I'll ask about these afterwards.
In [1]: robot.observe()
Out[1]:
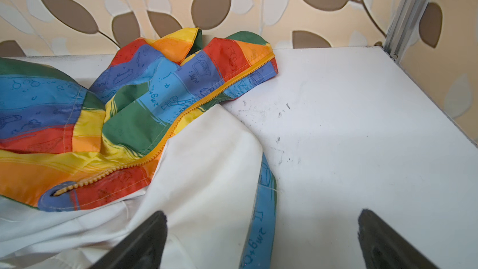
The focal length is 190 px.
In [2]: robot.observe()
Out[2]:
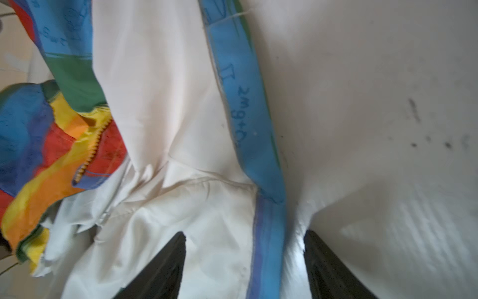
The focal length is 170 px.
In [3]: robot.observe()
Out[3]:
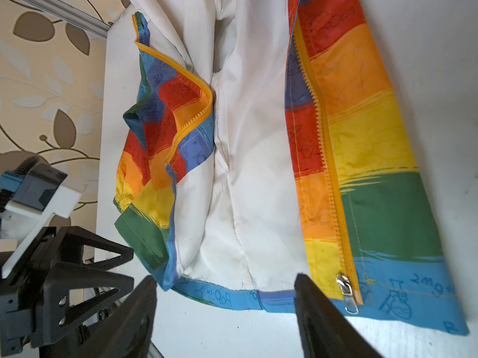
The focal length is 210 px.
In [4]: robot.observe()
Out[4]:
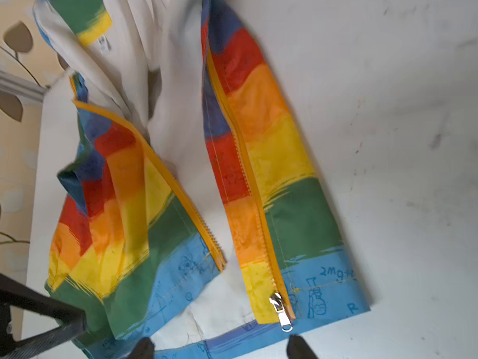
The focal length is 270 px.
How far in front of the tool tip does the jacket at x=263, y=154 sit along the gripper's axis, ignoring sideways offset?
Around 17.1 cm.
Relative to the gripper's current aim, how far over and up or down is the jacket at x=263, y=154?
4.2 cm to the right, 1.3 cm up.
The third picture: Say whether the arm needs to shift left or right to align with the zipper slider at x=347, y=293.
Right.
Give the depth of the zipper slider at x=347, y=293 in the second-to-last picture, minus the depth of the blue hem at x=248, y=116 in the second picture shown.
8.5 cm.
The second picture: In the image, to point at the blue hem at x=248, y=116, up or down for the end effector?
Up.
